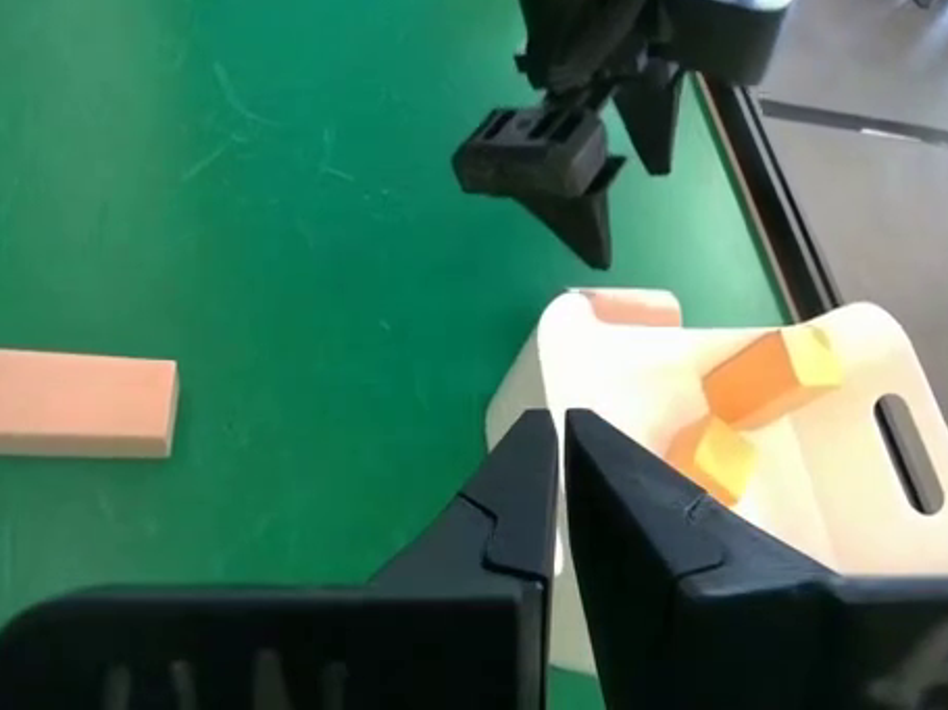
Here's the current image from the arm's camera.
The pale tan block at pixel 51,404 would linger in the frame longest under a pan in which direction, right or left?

Left

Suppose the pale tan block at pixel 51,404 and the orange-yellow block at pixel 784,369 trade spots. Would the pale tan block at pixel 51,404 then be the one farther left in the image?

No

